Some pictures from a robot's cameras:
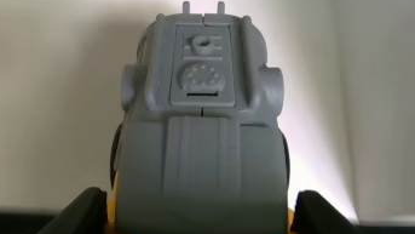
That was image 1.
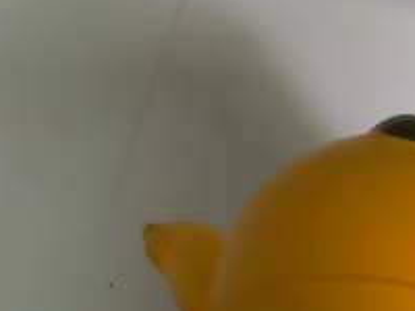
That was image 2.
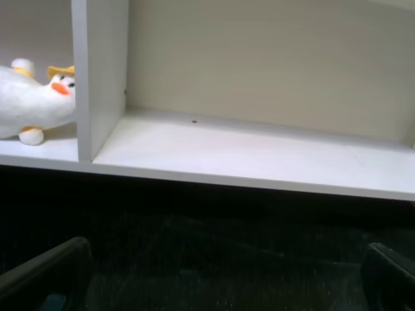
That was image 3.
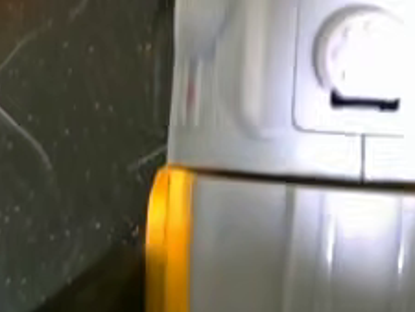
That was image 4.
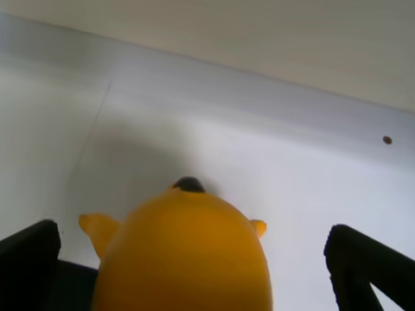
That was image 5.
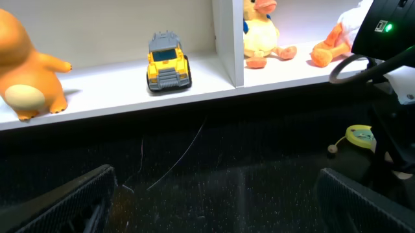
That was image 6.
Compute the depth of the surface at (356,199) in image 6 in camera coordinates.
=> 7.3cm
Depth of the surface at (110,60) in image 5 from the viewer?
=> 25.2cm
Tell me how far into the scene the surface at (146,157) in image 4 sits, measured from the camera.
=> 13.8cm
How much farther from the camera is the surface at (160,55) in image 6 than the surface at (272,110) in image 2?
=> 7.6cm
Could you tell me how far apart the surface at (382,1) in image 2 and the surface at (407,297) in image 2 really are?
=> 17.7cm
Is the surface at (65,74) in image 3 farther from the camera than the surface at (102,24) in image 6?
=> no
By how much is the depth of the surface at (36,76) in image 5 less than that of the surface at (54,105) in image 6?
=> 5.9cm
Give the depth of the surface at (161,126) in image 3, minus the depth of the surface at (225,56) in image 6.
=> 9.4cm
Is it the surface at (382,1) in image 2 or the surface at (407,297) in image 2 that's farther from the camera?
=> the surface at (382,1) in image 2
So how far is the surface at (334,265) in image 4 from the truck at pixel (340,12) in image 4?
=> 3.2cm
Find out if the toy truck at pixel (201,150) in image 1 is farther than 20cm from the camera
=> no
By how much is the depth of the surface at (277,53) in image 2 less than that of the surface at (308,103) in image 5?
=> 4.2cm
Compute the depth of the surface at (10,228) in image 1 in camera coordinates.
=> 23.1cm
